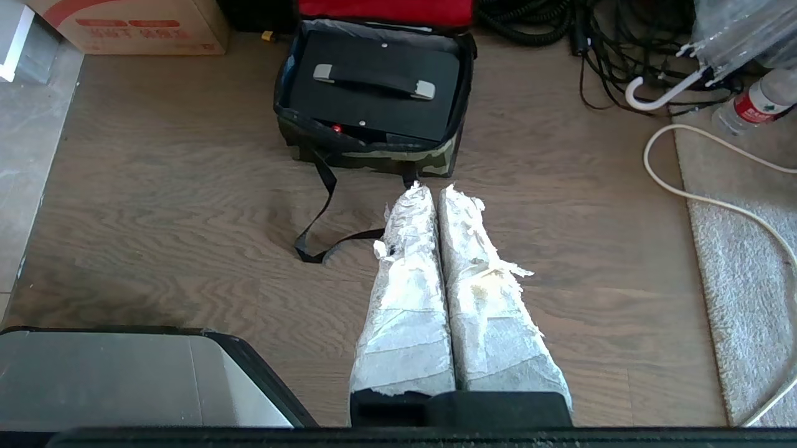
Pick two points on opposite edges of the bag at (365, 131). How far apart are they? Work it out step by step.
Real size ≈ 28.9 cm
Endpoints: (280, 131), (461, 131)
Apparent size = 461 - 280 = 181 px
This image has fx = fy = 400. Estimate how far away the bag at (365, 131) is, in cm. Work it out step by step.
Distance from the camera = focal length * real size / apparent size = 400 * 28.9 / 181 = 63.9 cm
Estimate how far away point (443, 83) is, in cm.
64.1
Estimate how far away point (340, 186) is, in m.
0.75
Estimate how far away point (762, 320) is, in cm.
67.0
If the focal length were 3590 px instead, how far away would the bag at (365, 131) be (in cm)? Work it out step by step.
Distance from the camera = focal length * real size / apparent size = 3590 * 28.9 / 181 = 573.2 cm
